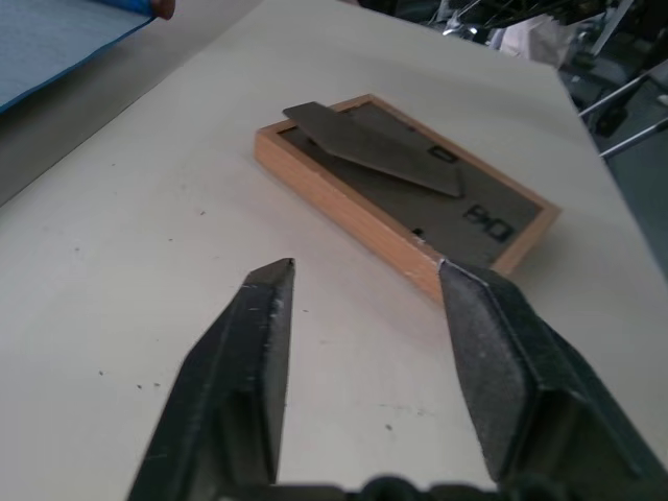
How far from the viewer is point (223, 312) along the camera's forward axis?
0.242 ft

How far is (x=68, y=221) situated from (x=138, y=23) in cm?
17.6

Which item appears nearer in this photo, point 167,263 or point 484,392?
point 484,392

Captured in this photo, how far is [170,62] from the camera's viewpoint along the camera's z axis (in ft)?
1.093

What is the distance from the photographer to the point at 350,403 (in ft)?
0.577

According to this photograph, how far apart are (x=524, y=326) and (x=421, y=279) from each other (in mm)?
148

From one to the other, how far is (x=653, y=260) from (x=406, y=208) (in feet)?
0.642

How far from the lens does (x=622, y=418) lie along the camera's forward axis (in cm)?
6.0

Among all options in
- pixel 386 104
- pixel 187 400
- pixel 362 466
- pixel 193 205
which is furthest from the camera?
pixel 386 104

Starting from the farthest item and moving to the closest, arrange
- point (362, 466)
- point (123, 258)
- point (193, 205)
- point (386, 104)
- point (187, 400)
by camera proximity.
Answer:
point (386, 104) > point (193, 205) > point (123, 258) > point (362, 466) > point (187, 400)

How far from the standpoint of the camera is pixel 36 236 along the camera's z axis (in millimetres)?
193

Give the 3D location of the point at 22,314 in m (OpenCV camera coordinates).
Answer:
(-0.126, 0.025, 0.165)

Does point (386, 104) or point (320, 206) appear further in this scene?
point (386, 104)

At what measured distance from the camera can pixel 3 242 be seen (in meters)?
0.186

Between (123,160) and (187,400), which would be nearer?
(187,400)

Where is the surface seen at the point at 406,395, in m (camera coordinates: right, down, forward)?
(0.033, 0.064, 0.184)

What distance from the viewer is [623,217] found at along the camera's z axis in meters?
0.319

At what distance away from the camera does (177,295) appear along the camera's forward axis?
189 millimetres

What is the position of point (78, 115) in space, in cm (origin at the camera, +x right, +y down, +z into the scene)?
(-16.3, -8.8, 26.0)

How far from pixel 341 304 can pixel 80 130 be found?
7.64 inches

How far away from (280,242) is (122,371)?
0.100 meters

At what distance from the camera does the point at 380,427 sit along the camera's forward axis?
0.562 feet

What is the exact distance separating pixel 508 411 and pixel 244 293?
1.96 inches
